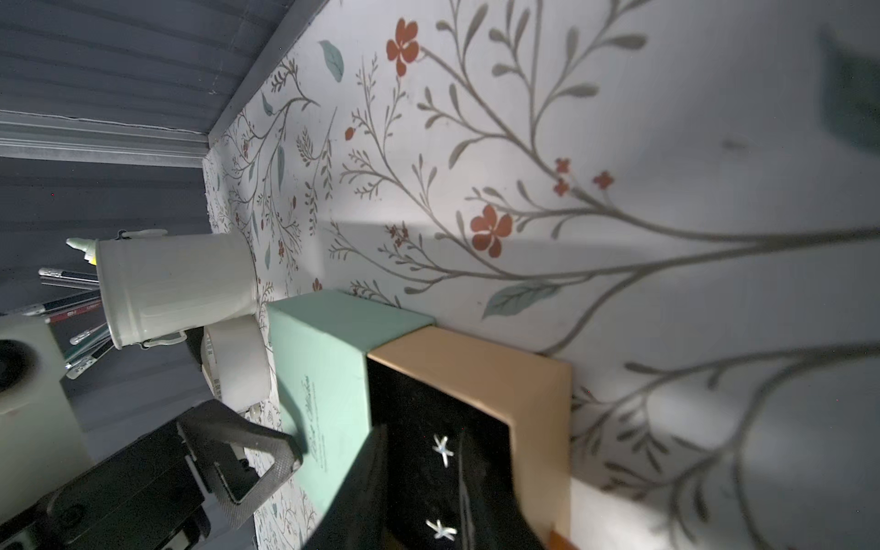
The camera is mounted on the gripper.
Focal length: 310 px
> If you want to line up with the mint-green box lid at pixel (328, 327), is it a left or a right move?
left
